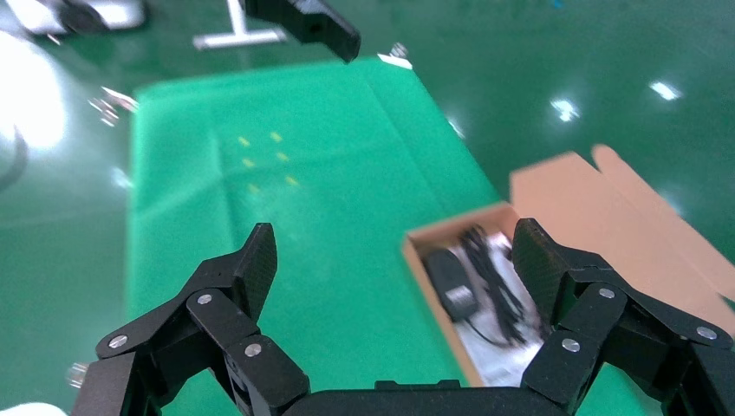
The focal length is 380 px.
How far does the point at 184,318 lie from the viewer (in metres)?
0.10
